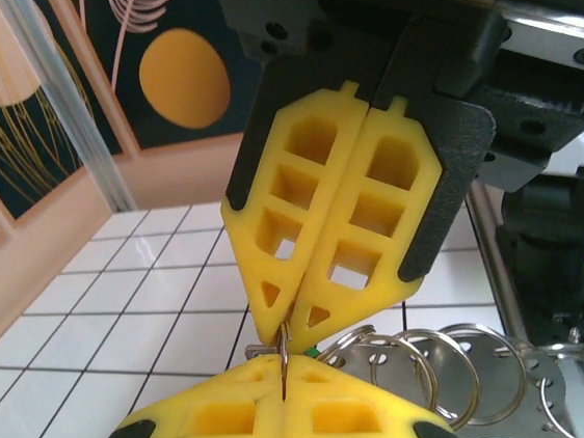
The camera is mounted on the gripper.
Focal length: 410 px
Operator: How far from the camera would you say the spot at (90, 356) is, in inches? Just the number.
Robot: 21.0
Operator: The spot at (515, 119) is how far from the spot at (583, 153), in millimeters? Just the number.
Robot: 317
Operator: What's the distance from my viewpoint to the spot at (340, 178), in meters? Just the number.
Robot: 0.094
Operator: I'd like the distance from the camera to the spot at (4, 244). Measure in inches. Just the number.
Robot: 26.2
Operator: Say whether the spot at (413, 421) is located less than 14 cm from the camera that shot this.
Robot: Yes.
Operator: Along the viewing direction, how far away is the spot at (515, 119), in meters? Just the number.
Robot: 0.113
